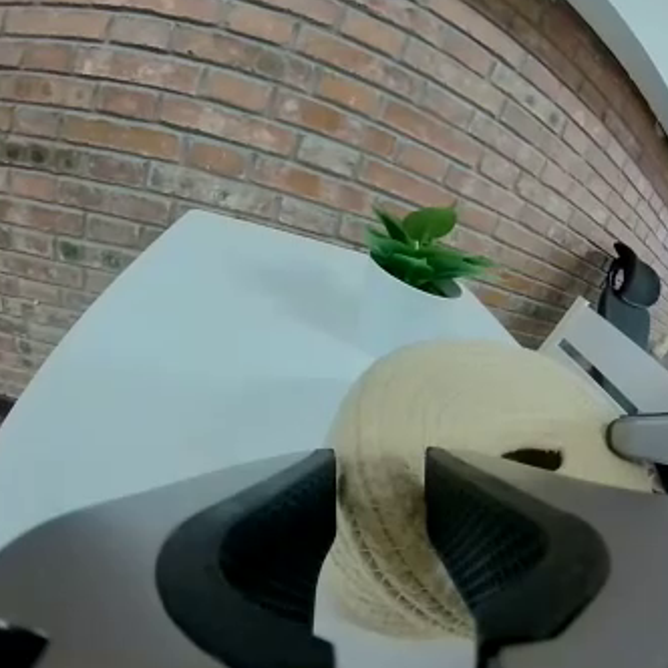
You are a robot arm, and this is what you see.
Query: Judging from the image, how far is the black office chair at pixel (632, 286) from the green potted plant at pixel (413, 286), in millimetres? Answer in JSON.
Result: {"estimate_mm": 815}
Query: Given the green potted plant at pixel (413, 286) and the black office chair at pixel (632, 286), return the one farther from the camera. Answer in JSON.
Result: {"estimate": "black office chair"}
